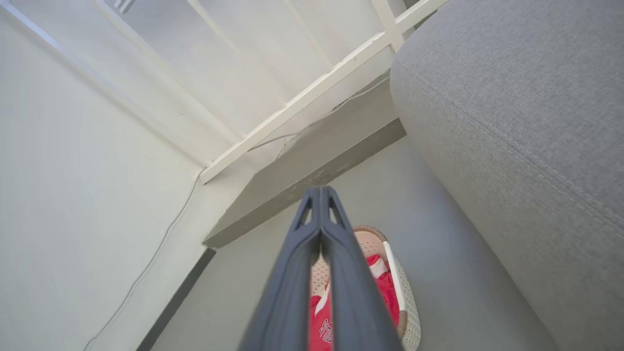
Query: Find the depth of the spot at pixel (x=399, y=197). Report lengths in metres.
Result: 0.60 metres.
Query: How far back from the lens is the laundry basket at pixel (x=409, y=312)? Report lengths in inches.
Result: 13 inches.
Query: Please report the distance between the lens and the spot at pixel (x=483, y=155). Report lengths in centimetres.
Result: 22 centimetres.
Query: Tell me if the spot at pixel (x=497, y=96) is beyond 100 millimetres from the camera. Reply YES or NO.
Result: YES.
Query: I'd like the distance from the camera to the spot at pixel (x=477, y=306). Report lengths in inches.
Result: 15 inches.
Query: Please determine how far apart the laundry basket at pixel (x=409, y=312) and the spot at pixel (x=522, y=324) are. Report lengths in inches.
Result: 7 inches.
